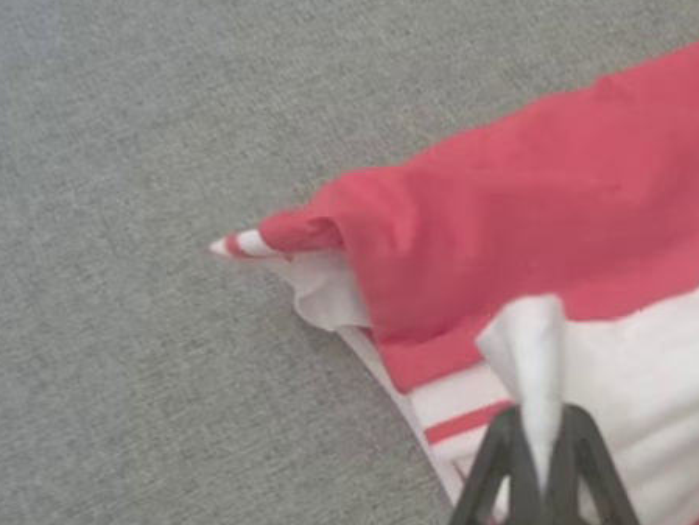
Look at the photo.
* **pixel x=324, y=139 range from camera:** 0.218 metres
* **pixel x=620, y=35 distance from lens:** 0.227 metres
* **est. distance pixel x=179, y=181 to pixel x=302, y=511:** 0.095 metres
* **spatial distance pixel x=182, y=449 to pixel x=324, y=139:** 0.090 metres
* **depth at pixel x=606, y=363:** 0.107 metres
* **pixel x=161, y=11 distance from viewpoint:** 0.254 metres
